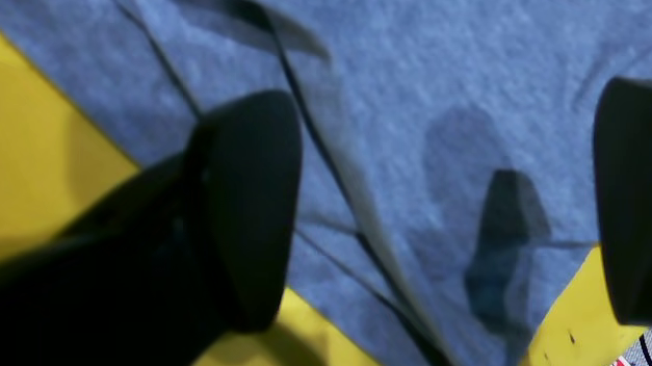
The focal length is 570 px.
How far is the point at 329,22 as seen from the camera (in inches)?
6.83

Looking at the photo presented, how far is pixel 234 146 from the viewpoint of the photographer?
0.091 metres

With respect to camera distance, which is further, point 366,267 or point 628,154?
point 366,267

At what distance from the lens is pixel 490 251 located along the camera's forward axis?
181 millimetres

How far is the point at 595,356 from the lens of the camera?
185 mm

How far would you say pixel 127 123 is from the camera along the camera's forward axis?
17.8 centimetres

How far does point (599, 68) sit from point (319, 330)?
5.21 inches

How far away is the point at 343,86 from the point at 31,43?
3.35 inches

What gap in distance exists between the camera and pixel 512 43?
0.619 ft

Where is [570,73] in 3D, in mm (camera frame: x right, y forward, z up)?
(87, 189, 40)

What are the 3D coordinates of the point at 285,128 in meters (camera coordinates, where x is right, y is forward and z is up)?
(-0.007, 0.108, 0.010)

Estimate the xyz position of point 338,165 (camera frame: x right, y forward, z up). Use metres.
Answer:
(0.004, 0.162, 0.005)

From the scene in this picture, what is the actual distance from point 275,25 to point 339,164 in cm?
4.2

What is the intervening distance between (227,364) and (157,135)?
2.77 inches

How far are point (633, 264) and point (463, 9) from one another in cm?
12.9

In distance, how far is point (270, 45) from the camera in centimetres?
16.8

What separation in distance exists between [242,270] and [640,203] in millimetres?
62

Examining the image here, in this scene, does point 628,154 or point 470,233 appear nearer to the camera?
point 628,154

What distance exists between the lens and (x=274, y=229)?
104 millimetres

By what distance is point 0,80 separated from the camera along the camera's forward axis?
0.598 feet

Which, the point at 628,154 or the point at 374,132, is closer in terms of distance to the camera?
the point at 628,154
